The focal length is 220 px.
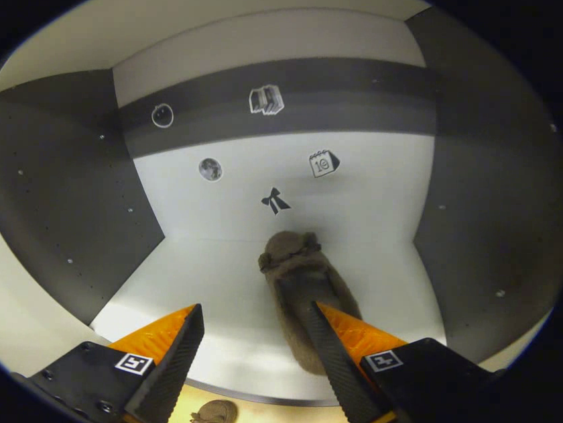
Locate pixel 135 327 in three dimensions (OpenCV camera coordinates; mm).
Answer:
(-200, 187, 203)

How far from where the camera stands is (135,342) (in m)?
0.068

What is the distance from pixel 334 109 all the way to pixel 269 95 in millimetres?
88

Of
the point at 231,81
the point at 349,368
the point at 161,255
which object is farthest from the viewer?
the point at 161,255

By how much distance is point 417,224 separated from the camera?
0.308 metres

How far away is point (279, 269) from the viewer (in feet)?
0.726

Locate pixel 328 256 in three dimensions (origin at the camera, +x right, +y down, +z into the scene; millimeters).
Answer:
(77, 82, 333)

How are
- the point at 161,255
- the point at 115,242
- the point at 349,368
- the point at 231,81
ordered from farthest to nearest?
1. the point at 161,255
2. the point at 115,242
3. the point at 231,81
4. the point at 349,368

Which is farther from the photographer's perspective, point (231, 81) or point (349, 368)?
point (231, 81)

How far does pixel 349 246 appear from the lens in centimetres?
34.8

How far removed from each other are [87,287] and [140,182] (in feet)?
0.802

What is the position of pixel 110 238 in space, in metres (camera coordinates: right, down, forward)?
(-0.283, 0.049, 0.267)

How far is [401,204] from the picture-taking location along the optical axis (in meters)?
0.300

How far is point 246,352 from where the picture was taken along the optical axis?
0.615ft

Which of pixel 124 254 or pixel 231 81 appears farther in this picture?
pixel 124 254

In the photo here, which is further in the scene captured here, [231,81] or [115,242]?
[115,242]

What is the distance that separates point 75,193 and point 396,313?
483mm

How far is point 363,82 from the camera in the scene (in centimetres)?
21.6

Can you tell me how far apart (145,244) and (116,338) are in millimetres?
224

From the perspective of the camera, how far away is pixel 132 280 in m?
0.293

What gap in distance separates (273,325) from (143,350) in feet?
0.613

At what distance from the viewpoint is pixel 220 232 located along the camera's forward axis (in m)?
0.383

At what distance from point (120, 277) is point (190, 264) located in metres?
0.138
